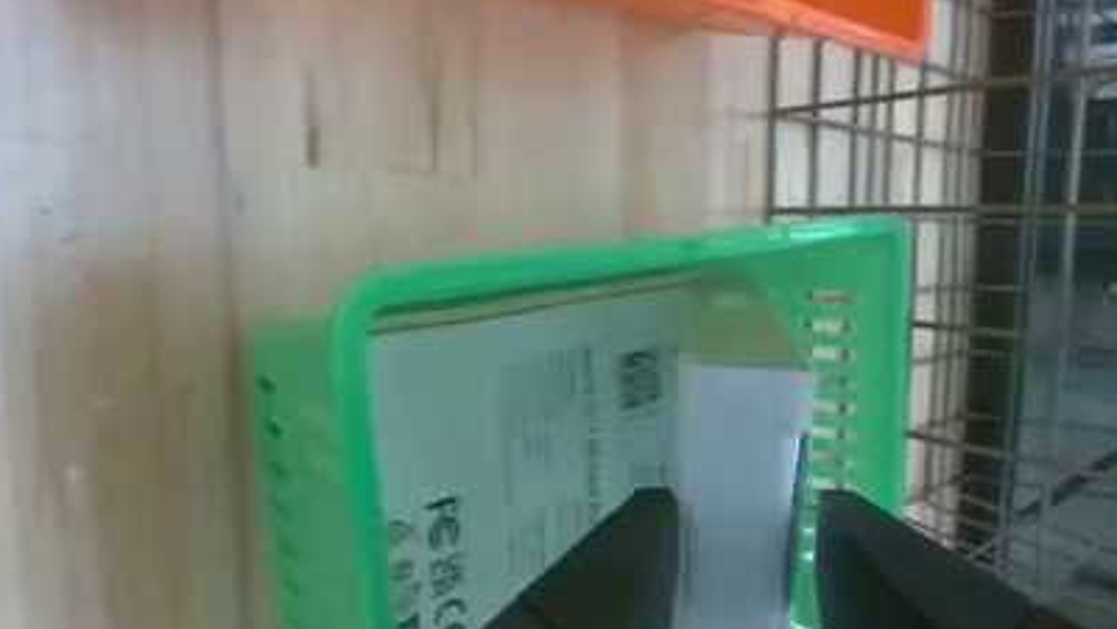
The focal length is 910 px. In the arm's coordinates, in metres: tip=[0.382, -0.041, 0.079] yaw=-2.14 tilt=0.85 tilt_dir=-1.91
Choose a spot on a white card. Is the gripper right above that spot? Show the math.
White card: pixel (724, 529)
Going straight down, the gripper lands at: (389, 417)
Gap right in the picture ~ -0.008 m (measured parallel to the ground, though from here the point appears right of the landing spot)
Gap up in the picture ~ 0.002 m
Picture right, in the arm's axes = (cos(yaw), sin(yaw)) = (cos(-2.14), sin(-2.14)) = (-0.539, -0.842)
Picture up, in the arm's axes = (-sin(yaw), cos(yaw)) = (0.842, -0.539)
Move = gap right * picture right + gap up * picture up = -0.008 * (-0.539, -0.842) + 0.002 * (0.842, -0.539) = (0.006, 0.006) m
New position = tip + move = (0.382, -0.041) + (0.006, 0.006) = (0.388, -0.035) m
Length of the move = sqrt(0.006**2 + 0.006**2) = 0.008 m
Lined up (within 0.02 m)? 0.008 < 0.02, so yes
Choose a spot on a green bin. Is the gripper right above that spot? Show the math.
Green bin: pixel (308, 515)
Going straight down, the gripper lands at: (389, 417)
Gap right in the picture ~ -0.023 m
Gap up in the picture ~ -0.009 m
Picture right, in the arm's axes = (cos(yaw), sin(yaw)) = (cos(-2.14), sin(-2.14)) = (-0.539, -0.842)
Picture up, in the arm's axes = (-sin(yaw), cos(yaw)) = (0.842, -0.539)
Move = gap right * picture right + gap up * picture up = -0.023 * (-0.539, -0.842) + (-0.009) * (0.842, -0.539) = (0.005, 0.024) m
New position = tip + move = (0.382, -0.041) + (0.005, 0.024) = (0.387, -0.017) m
Length of the move = sqrt(0.005**2 + 0.024**2) = 0.025 m
Lined up (within 0.02 m)? 0.025 >= 0.02, so no
